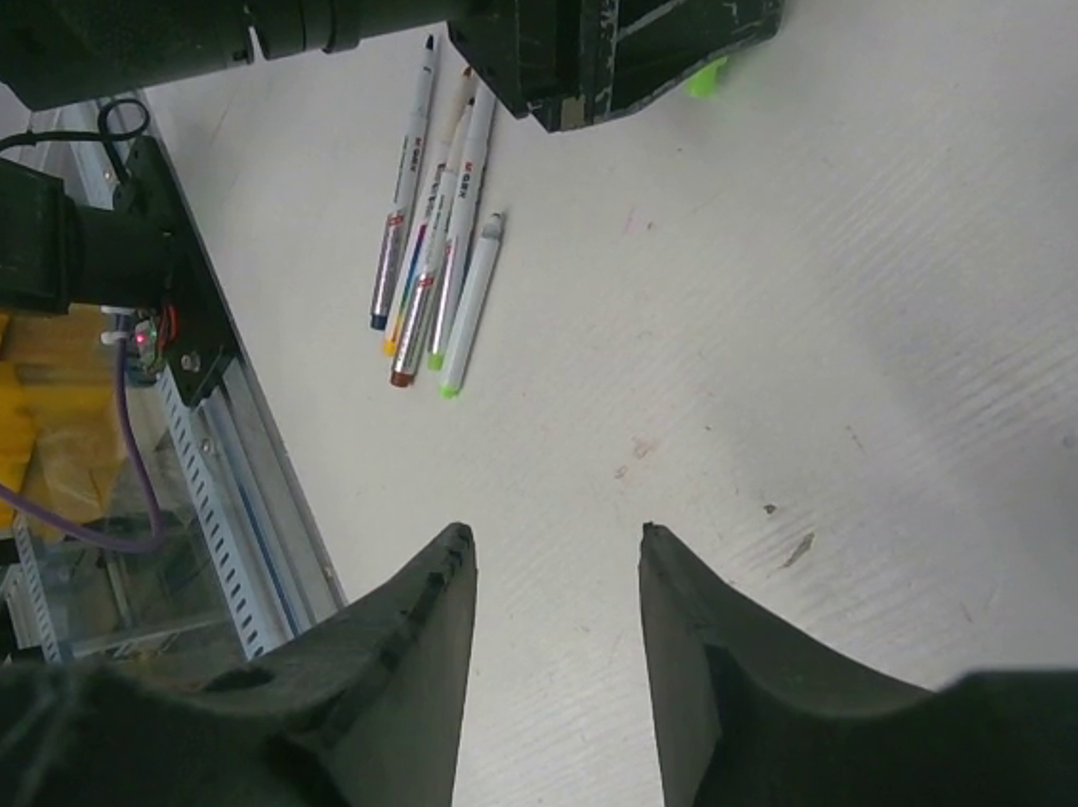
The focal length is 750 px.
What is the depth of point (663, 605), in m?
0.116
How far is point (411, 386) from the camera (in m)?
0.356
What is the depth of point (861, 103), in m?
0.222
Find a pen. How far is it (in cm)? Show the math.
Pixel: (493, 235)
Opposite edges: (446, 397), (496, 213)
Size in the image = sqrt((496 - 446)^2 + (397 - 213)^2) = 191 px
True size ≈ 8.2 cm
Distance from the camera = focal length * true size / size in the image = 750 * 8.2 / 191 = 32.2 cm
